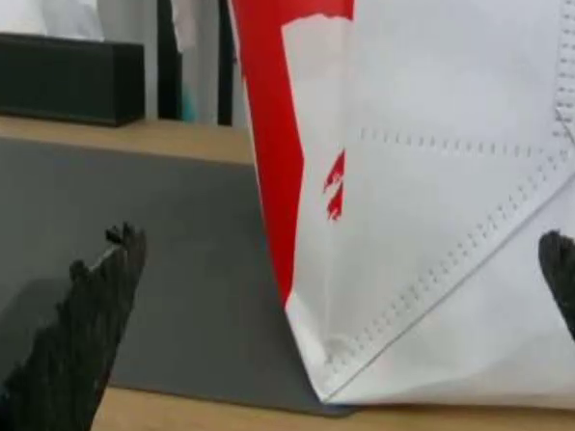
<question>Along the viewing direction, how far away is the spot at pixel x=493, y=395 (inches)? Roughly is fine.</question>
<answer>Maybe 8 in.</answer>
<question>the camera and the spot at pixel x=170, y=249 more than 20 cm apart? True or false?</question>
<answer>true</answer>
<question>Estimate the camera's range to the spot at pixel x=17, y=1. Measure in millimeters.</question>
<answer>The camera is 846 mm from the spot at pixel x=17, y=1.</answer>
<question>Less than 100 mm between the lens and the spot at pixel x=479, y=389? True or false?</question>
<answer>false</answer>
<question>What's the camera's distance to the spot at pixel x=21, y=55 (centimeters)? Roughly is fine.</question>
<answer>The camera is 74 cm from the spot at pixel x=21, y=55.</answer>
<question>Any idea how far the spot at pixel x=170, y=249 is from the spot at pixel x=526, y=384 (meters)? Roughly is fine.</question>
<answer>My estimate is 0.25 m.</answer>
